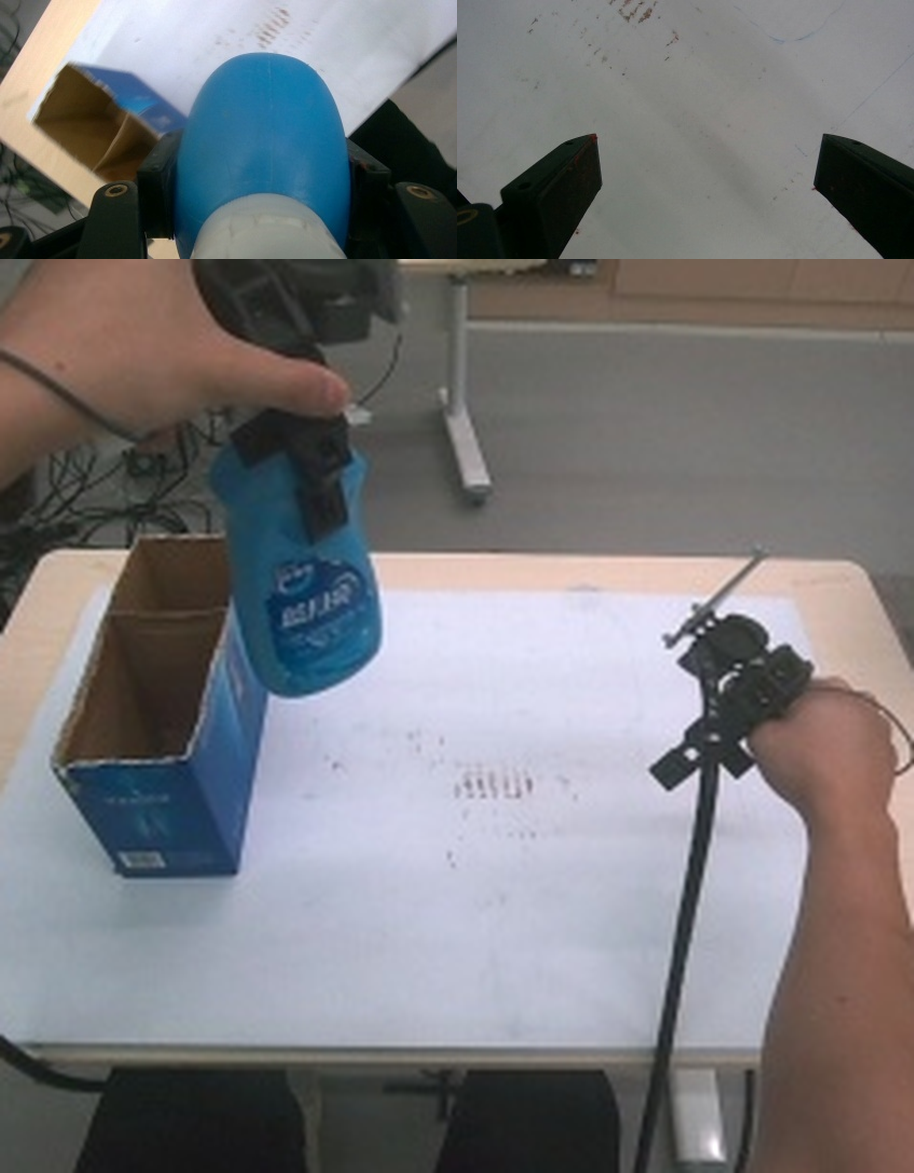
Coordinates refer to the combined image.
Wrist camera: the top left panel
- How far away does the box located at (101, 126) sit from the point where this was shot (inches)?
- 15.4 in
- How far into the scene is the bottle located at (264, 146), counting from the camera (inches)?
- 2.7 in
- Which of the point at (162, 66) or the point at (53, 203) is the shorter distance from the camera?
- The point at (162, 66)
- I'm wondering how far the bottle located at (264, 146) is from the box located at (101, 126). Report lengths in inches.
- 15.4 in
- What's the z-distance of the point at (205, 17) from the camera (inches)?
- 16.4 in
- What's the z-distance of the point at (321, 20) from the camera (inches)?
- 16.0 in
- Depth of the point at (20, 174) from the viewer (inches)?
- 49.4 in
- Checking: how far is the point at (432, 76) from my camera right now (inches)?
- 38.0 in
